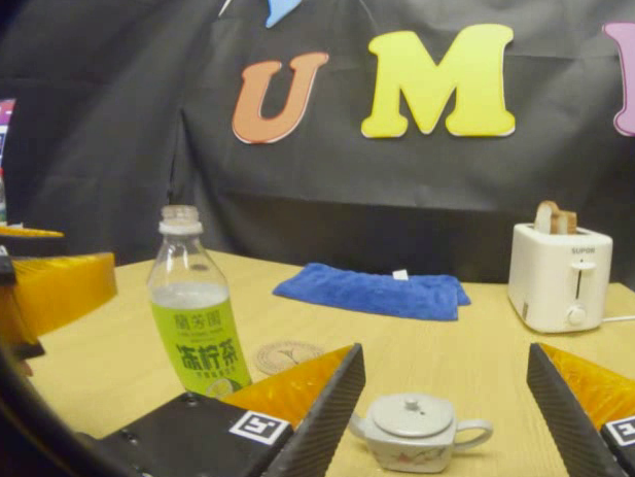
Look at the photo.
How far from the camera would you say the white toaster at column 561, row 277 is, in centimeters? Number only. 36.1
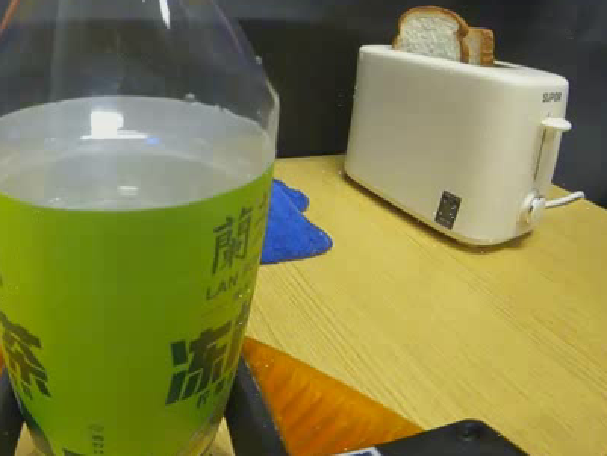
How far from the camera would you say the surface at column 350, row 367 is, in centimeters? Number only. 24.7
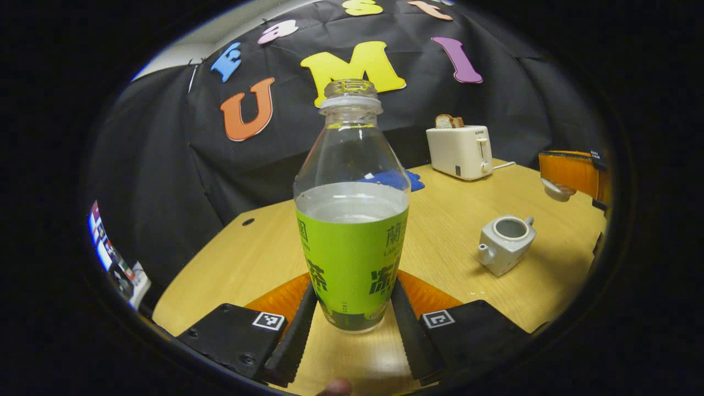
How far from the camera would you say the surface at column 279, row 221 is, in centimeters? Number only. 46.4
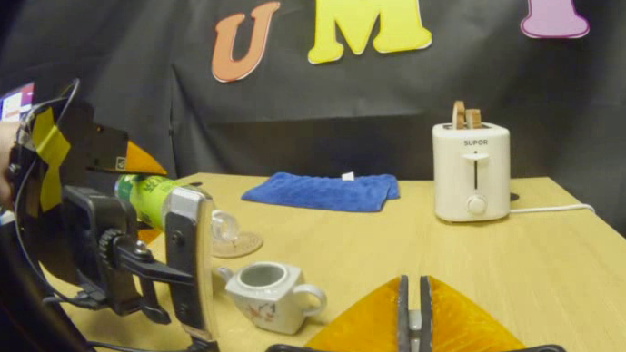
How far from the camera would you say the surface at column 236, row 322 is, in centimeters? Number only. 26.2
